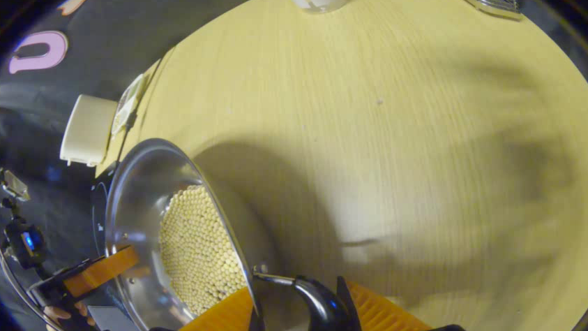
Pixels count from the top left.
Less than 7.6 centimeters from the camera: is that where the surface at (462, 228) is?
no

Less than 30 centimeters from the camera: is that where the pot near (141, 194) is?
yes

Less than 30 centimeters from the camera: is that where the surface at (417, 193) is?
yes

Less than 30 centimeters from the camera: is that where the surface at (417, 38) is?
yes

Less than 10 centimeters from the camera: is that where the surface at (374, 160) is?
no

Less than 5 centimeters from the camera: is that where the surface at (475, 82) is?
no

